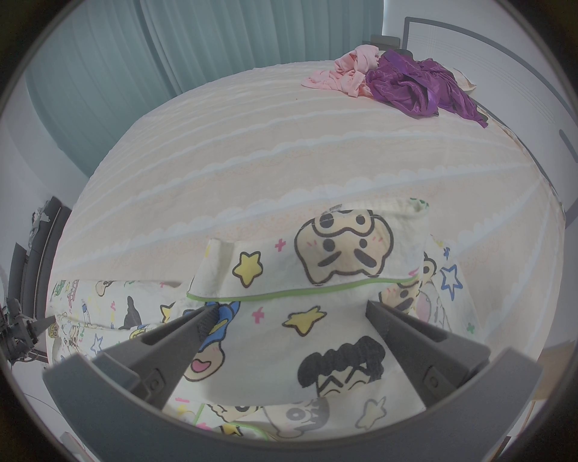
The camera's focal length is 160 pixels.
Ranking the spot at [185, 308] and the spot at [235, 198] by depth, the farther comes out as the spot at [235, 198].
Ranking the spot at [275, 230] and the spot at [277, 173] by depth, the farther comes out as the spot at [277, 173].
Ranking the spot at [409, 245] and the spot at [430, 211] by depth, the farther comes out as the spot at [430, 211].
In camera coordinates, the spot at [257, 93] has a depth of 0.296 metres.
